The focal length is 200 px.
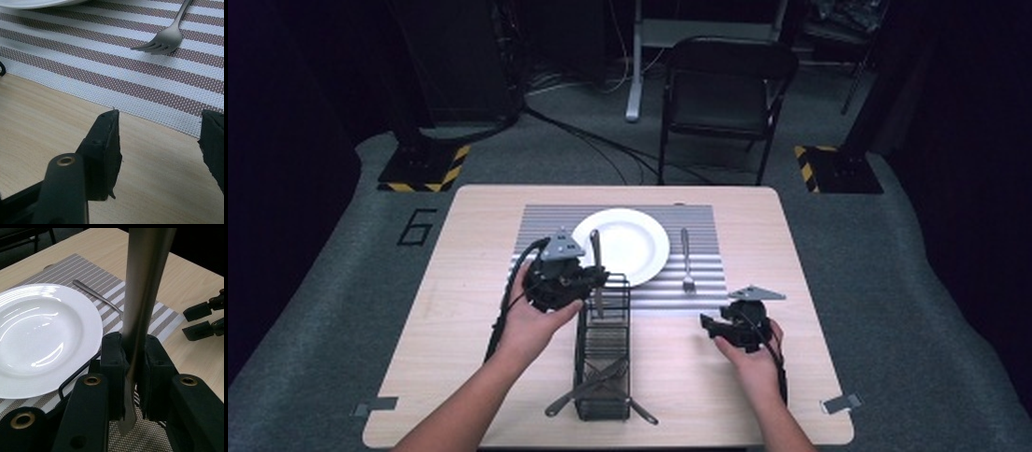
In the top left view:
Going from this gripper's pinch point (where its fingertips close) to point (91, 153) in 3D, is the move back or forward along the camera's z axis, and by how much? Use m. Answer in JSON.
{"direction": "back", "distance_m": 0.040}

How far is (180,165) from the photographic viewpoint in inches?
4.68

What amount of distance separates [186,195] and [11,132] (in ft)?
0.446

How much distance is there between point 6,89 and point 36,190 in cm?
15.2

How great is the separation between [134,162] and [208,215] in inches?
2.02

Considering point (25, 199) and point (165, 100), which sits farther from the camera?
point (165, 100)

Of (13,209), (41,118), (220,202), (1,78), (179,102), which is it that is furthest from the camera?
(1,78)

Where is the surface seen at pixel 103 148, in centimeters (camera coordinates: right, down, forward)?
(-0.2, 1.2, 6.9)

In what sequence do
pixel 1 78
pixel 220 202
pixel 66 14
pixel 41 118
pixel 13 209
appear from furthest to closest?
pixel 66 14 → pixel 1 78 → pixel 41 118 → pixel 220 202 → pixel 13 209

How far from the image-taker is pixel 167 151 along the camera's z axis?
4.93 inches

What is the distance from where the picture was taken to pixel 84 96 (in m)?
0.166

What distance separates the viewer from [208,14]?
173 mm

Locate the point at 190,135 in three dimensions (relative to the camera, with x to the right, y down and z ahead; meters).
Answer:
(0.051, 0.015, 0.125)

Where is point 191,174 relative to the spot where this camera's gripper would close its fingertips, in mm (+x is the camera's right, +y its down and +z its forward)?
(21, 31, 4)

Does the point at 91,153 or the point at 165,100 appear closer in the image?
the point at 91,153

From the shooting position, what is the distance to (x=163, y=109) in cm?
14.0

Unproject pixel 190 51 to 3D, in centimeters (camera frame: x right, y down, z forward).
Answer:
(6.4, -4.9, 15.8)

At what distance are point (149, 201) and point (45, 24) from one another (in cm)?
20.7

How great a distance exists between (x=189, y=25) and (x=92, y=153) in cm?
15.6

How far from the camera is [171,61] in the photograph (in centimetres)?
15.9

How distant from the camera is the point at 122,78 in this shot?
164 millimetres

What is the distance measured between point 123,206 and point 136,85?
0.086 metres

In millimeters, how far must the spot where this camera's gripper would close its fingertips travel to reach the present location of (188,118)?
34

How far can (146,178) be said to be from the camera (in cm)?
12.1

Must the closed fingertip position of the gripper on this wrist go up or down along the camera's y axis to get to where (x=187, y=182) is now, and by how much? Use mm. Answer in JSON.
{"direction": "down", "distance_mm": 35}

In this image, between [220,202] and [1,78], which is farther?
[1,78]

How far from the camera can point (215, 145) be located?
0.250 ft
